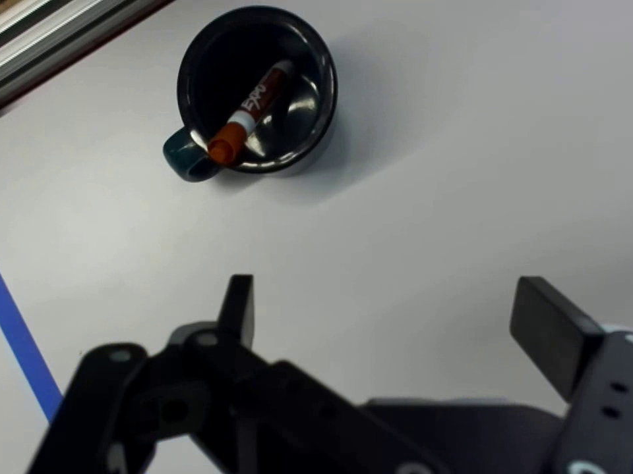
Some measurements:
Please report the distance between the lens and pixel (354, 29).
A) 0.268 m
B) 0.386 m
B) 0.386 m
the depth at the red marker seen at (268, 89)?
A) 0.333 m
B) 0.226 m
A) 0.333 m
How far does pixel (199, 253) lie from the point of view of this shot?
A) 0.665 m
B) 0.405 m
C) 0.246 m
B) 0.405 m
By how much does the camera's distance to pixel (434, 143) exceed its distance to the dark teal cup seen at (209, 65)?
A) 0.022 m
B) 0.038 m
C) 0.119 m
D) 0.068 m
D) 0.068 m
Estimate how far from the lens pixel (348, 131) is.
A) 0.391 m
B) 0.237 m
A) 0.391 m
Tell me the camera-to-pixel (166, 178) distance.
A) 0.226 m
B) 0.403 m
B) 0.403 m
